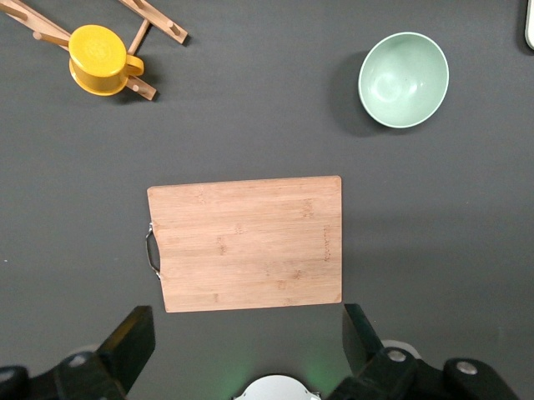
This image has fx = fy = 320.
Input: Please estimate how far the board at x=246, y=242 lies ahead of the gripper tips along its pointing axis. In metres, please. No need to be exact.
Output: 0.41 m along the approach axis.
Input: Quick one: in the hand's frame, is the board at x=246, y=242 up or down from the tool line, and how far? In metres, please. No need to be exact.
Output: Go 0.04 m down.
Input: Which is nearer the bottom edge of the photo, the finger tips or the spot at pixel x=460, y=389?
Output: The spot at pixel x=460, y=389 is closer to the bottom edge than the finger tips.
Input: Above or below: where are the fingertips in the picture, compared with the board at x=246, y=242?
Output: The fingertips appear below the board at x=246, y=242 in the picture.
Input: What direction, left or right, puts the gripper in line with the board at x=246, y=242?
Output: Looks like left.
